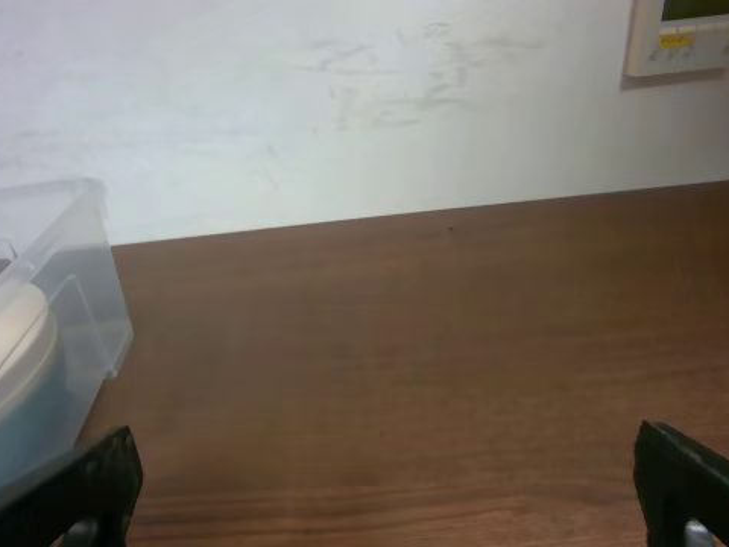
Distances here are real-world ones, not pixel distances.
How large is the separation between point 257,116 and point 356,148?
0.117 metres

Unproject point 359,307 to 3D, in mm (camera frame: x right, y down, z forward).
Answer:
(-4, 31, 454)

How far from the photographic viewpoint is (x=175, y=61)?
52.6 cm

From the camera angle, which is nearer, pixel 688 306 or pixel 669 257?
pixel 688 306

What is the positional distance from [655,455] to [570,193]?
0.588 meters

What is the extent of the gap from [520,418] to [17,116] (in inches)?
23.70

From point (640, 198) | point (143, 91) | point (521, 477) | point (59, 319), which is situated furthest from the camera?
point (640, 198)

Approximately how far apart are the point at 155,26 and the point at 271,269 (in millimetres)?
277

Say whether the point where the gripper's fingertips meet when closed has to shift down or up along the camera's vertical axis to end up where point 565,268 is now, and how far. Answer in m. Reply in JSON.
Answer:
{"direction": "up", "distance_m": 0.040}

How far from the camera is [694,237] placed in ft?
1.643

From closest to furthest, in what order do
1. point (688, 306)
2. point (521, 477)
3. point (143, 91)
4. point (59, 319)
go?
point (521, 477), point (59, 319), point (688, 306), point (143, 91)

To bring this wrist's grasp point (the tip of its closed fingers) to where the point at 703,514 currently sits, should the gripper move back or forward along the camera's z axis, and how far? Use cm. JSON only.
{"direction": "back", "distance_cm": 2.2}

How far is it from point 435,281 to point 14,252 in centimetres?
37.3

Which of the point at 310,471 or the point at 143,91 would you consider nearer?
the point at 310,471

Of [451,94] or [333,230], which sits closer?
[451,94]

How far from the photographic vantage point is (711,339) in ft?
1.199

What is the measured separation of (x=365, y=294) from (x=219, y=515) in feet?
0.789

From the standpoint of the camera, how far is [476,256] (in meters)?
0.514

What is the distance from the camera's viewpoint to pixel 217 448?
0.327 m

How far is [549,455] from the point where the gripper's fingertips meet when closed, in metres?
0.239

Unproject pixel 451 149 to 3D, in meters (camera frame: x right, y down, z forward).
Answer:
(0.104, -0.148, 0.585)

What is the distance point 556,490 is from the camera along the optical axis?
10.75 inches

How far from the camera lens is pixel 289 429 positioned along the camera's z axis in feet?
1.098

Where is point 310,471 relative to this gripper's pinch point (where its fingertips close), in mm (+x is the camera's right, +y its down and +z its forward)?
(-35, 87, 208)

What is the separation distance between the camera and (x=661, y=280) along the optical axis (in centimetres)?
44.1

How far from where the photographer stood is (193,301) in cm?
49.7

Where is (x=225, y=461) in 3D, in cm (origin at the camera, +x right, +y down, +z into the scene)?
(-8.9, 12.0, 31.8)
